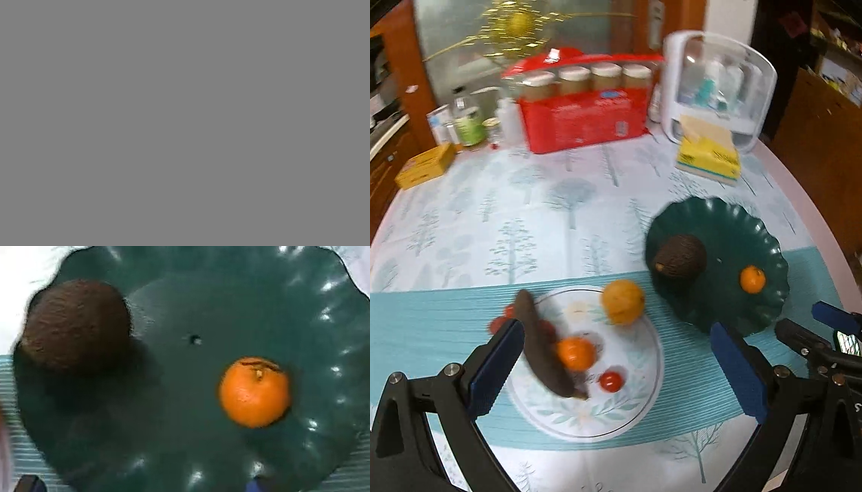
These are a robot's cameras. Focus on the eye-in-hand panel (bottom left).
* **breadth of the tangerine seen at x=254, y=391:** 4 cm
* **3D distance between the tangerine seen at x=254, y=391 and the avocado seen at x=79, y=326:** 11 cm
